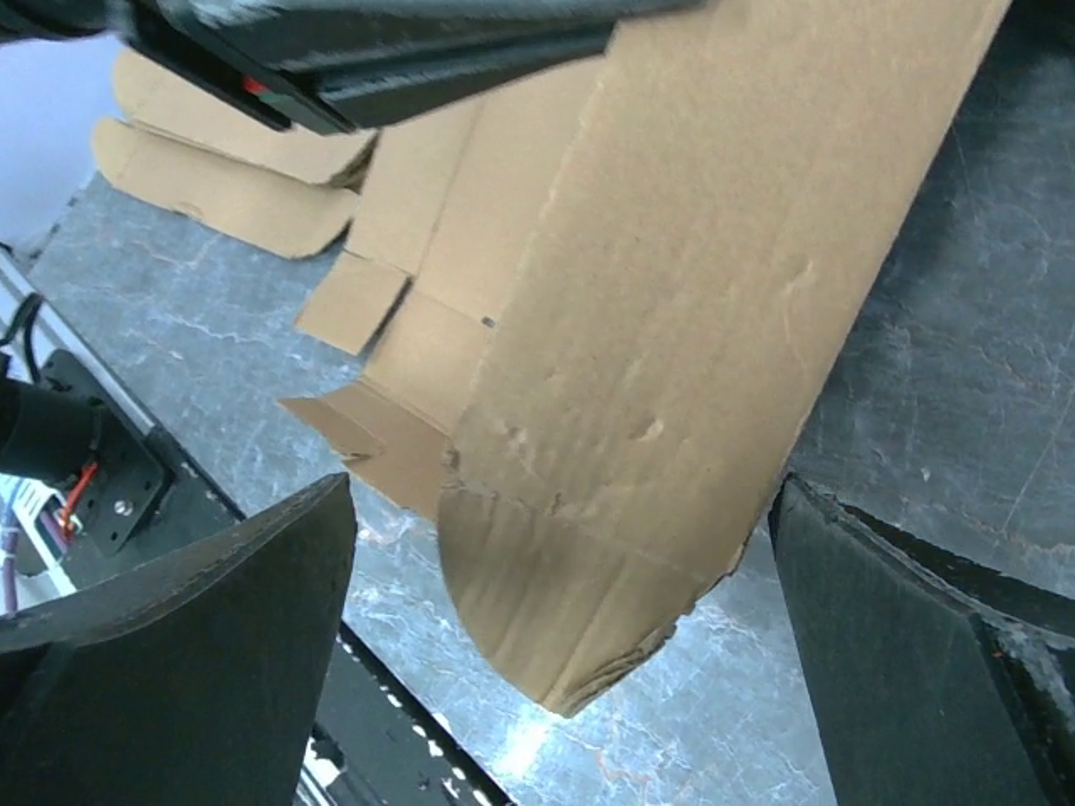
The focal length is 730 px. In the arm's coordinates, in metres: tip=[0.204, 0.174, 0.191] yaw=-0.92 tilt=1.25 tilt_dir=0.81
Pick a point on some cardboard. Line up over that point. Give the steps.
Cardboard: pixel (718, 172)
Going straight down, the gripper lands at: (561, 486)
Gap right in the picture: about 0.042 m
Gap up in the picture: about 0.047 m
Picture right, in the arm's axes = (cos(yaw), sin(yaw)) = (cos(-0.92), sin(-0.92)) = (0.606, -0.796)
Picture up, in the arm's axes = (-sin(yaw), cos(yaw)) = (0.796, 0.606)
Move = gap right * picture right + gap up * picture up = 0.042 * (0.606, -0.796) + 0.047 * (0.796, 0.606) = (0.063, -0.005) m
Goal = tip + move = (0.204, 0.174) + (0.063, -0.005) = (0.267, 0.169) m
Length of the move = sqrt(0.063^2 + (-0.005)^2) = 0.063 m
Already lined up (within 0.02 m)? 0.063 >= 0.02, so no
